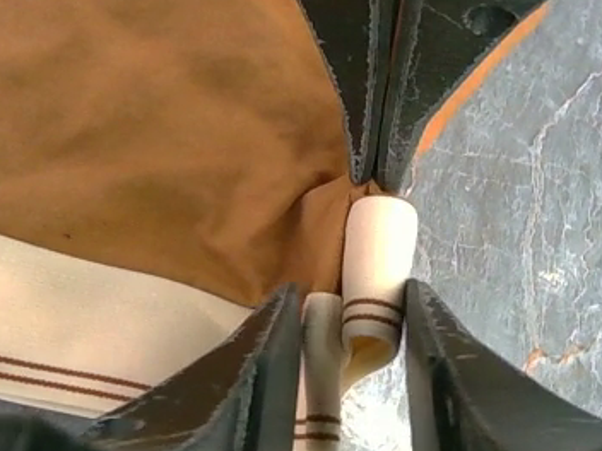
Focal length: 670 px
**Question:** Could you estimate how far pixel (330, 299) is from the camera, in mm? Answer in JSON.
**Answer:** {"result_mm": 149}

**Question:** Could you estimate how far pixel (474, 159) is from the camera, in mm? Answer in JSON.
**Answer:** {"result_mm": 229}

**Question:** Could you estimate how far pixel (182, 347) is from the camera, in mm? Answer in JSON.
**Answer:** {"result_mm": 175}

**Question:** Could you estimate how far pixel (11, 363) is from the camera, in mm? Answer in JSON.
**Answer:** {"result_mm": 163}

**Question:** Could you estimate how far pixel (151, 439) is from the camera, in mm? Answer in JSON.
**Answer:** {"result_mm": 71}

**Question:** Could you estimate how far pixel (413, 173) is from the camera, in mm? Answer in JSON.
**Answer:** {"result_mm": 221}

